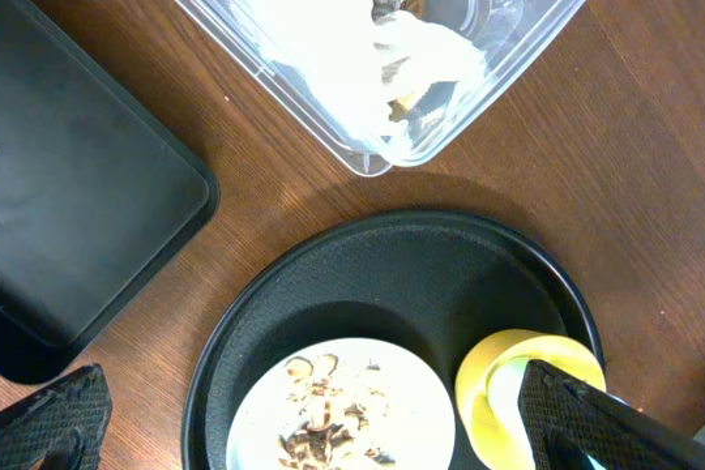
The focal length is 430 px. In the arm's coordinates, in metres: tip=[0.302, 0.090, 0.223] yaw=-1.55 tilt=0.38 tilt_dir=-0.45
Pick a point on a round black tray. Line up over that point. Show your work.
Round black tray: pixel (423, 280)
Going straight down, the gripper lands at: (263, 244)
Error right in the image ≈ 0.129 m
Error up in the image ≈ -0.032 m
Image right, in the arm's axes = (cos(yaw), sin(yaw)) = (cos(-1.55), sin(-1.55)) = (0.021, -1.000)
Image up, in the arm's axes = (-sin(yaw), cos(yaw)) = (1.000, 0.021)
Move = error right * image right + error up * image up = 0.129 * (0.021, -1.000) + (-0.032) * (1.000, 0.021) = (-0.029, -0.130) m
Target = tip + move = (0.302, 0.090) + (-0.029, -0.130) = (0.273, -0.040) m
Distance to move = sqrt((-0.029)^2 + (-0.130)^2) = 0.133 m
Already lined up (within 0.02 m)? 0.133 >= 0.02, so no
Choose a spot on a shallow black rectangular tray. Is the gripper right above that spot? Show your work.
Shallow black rectangular tray: pixel (58, 193)
Going straight down, the gripper lands at: (263, 244)
Error right in the image ≈ -0.141 m
Error up in the image ≈ 0.037 m
Image right, in the arm's axes = (cos(yaw), sin(yaw)) = (cos(-1.55), sin(-1.55)) = (0.021, -1.000)
Image up, in the arm's axes = (-sin(yaw), cos(yaw)) = (1.000, 0.021)
Move = error right * image right + error up * image up = -0.141 * (0.021, -1.000) + 0.037 * (1.000, 0.021) = (0.034, 0.142) m
Target = tip + move = (0.302, 0.090) + (0.034, 0.142) = (0.336, 0.232) m
Distance to move = sqrt(0.034^2 + 0.142^2) = 0.146 m
Lined up (within 0.02 m)? 0.146 >= 0.02, so no
